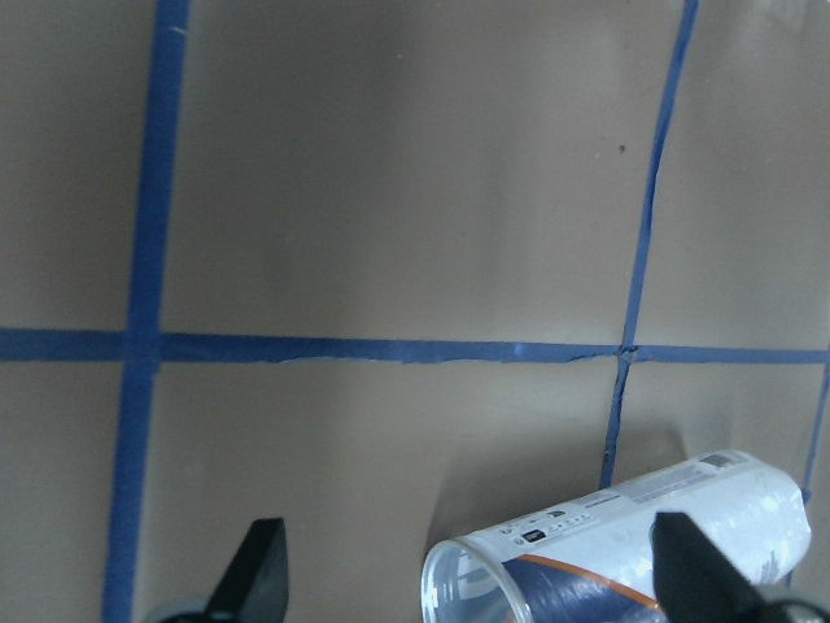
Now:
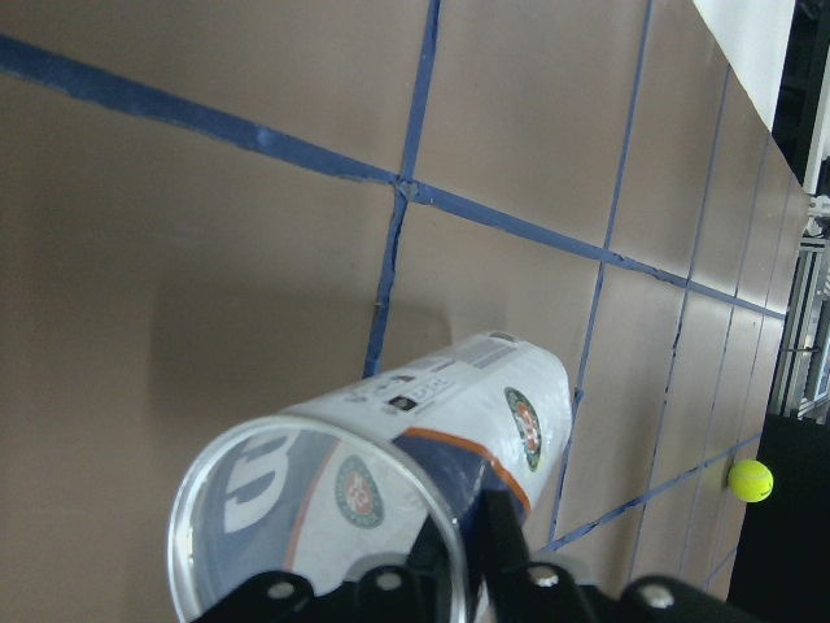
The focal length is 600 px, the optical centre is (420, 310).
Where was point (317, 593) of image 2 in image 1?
on the gripper
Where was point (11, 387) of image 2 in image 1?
[368, 553]
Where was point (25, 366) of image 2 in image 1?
[376, 539]
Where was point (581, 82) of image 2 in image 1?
[796, 206]
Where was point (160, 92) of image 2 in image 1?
[451, 343]
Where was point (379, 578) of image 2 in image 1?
moved
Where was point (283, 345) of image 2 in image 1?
[533, 497]
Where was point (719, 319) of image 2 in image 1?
out of view
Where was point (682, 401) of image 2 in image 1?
out of view
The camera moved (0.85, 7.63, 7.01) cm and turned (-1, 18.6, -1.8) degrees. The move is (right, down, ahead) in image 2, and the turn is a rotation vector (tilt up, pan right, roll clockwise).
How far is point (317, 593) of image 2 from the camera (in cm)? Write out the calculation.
Match in image 1: it moves with the camera, so can't triangulate
Depth: about 10.7 cm
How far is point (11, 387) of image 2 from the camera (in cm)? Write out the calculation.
Match in image 1: (368, 553)
Lens distortion: small
Without the rotation = (368, 553) rotated by (1, -18.6, 1.8) degrees = (151, 557)
Parallax in y = 557 - 387 = 170 px
Pixels from centre = 557 - 310 = 247 px
Depth = (focal length * move down - pixels from centre * move ahead) / parallax = (600 * 7.63 - 247 * 7.01) / 170 = (4578 - 1731.47) / 170 = 2846.53 / 170 = 16.7 cm
